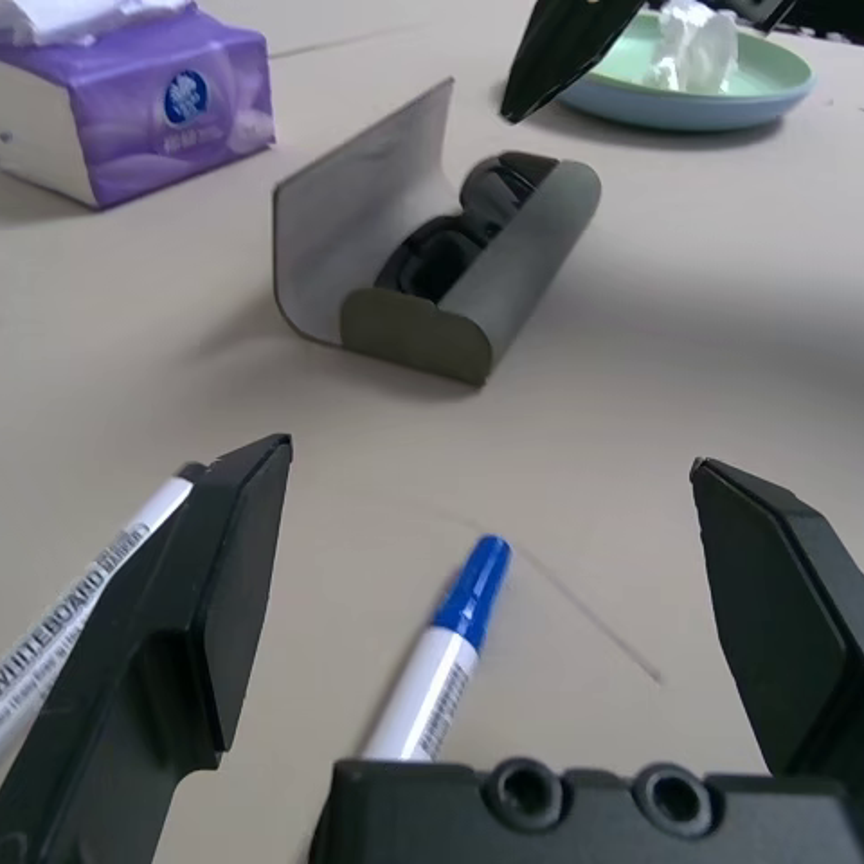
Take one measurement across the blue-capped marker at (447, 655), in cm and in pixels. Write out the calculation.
True size ≈ 1.4 cm
Edge pixels: (417, 641), (474, 668)
Size in pixels = √((474 − 417)² + (668 − 641)²) = 63 px
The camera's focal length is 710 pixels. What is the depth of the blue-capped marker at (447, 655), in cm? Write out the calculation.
Distance = focal length × true size / size in pixels = 710 × 1.4 / 63 = 15.8 cm
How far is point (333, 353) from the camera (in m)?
0.257
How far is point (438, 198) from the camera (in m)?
0.350
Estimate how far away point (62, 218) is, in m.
0.332
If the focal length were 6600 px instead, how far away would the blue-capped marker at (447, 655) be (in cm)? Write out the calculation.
Distance = focal length × true size / size in pixels = 6600 × 1.4 / 63 = 146.7 cm
